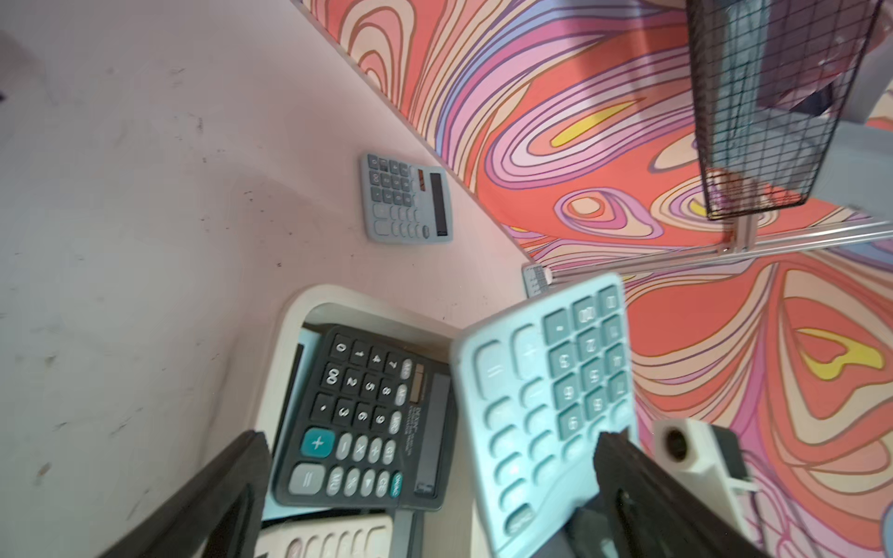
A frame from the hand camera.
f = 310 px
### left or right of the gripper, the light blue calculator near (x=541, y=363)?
Right.

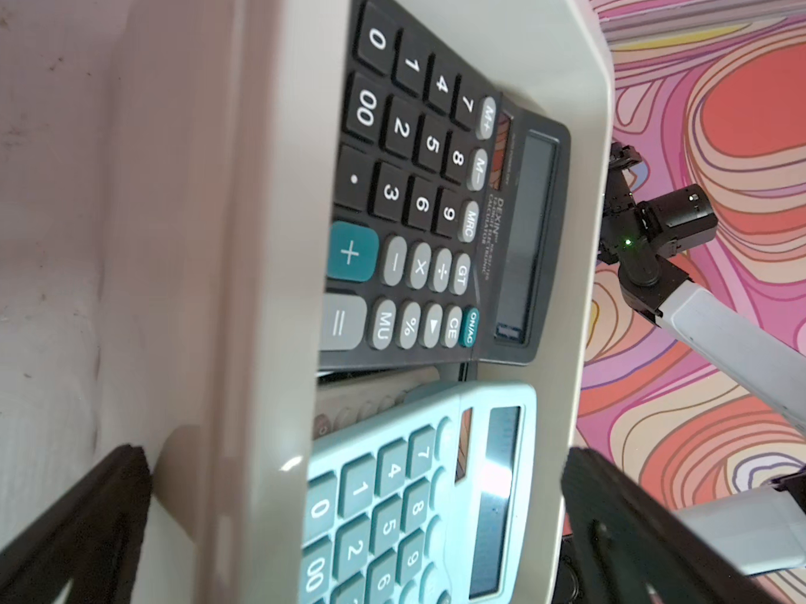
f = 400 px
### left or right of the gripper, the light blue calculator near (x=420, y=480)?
Right.

